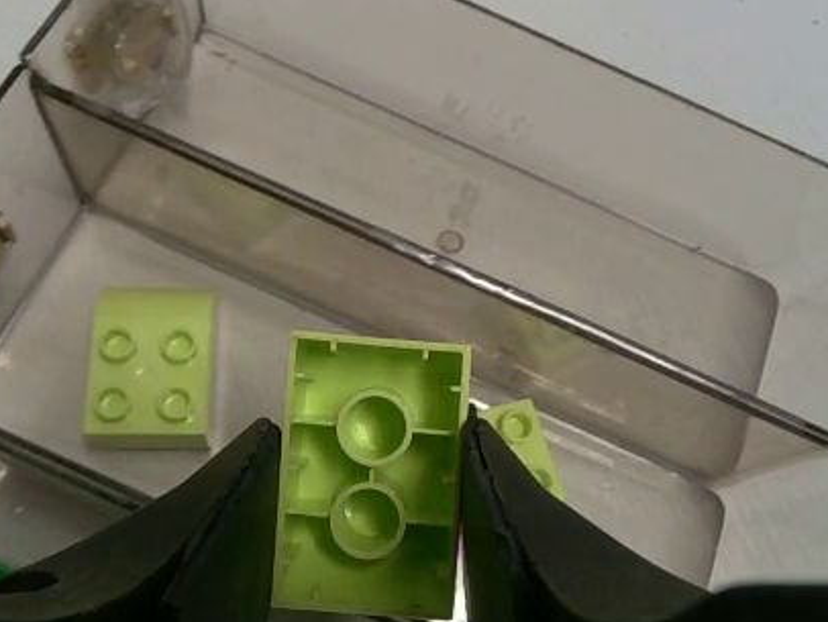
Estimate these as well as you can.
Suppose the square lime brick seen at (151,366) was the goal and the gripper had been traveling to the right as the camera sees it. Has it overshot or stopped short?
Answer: Overshot
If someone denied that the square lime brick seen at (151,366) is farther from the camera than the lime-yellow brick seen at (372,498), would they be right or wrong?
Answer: Wrong
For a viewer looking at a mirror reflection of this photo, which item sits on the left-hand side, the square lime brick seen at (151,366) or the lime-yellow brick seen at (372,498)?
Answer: The lime-yellow brick
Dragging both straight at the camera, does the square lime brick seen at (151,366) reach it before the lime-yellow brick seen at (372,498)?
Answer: No
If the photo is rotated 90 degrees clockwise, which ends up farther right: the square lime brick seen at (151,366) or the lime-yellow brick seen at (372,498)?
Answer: The square lime brick
